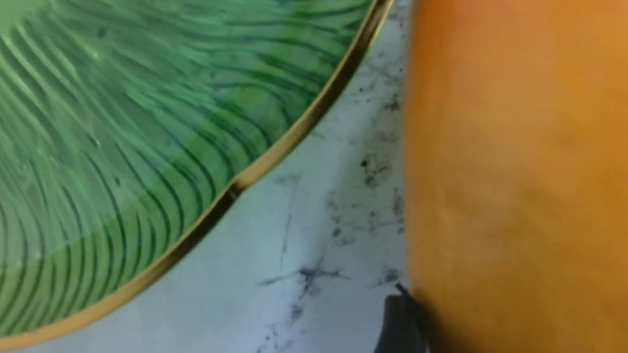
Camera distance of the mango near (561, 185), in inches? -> The camera is 3.9 in from the mango near (561, 185).
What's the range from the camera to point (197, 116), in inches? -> The depth is 5.5 in.
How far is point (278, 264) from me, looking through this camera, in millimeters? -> Roughly 149 mm from the viewpoint.
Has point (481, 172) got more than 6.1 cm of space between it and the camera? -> yes
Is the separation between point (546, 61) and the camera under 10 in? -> yes
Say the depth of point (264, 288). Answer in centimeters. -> Point (264, 288) sits about 15.1 cm away.
